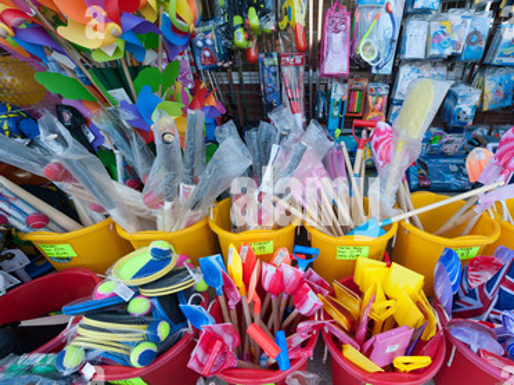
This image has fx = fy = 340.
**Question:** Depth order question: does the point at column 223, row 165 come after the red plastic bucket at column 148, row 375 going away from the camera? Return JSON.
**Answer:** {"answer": true}

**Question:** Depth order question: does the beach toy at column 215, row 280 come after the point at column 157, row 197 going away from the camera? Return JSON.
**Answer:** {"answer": false}

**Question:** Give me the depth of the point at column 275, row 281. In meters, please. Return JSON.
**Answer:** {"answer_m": 0.797}

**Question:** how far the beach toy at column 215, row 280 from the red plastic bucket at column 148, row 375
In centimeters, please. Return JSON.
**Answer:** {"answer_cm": 29.1}

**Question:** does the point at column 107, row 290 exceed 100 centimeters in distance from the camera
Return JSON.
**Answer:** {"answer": false}

